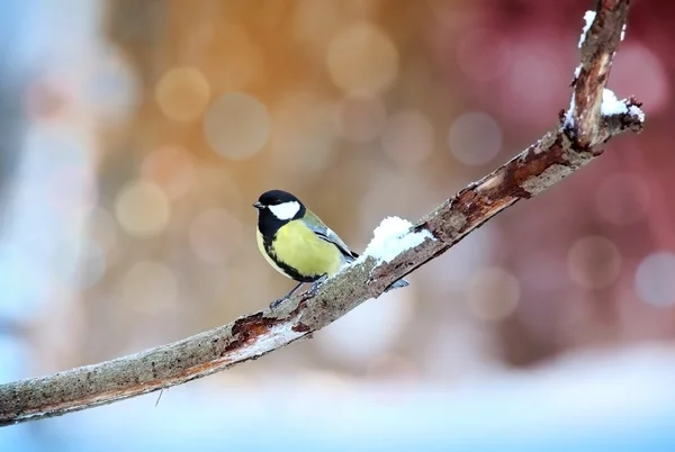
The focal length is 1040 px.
The camera is separated from the great tit at <299, 242> by 77.6 cm.
From the viewpoint of this photo, the spot at <111, 209> is 109.7 cm away.
The distance between the lens and the spot at <306, 237> is 78.1 cm.
The estimated depth of the spot at <448, 282> from the camera is 107.0 cm.
In this image, the depth of the spot at <605, 333> is roughly 103.6 cm.
The segment joining the great tit at <299, 242> and the spot at <111, 209> has a length of 38.5 cm.
